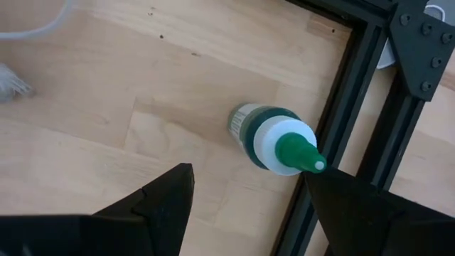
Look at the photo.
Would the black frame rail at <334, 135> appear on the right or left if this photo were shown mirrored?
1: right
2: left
2: left
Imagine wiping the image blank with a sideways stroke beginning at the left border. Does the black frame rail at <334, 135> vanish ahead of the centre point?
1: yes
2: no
2: no
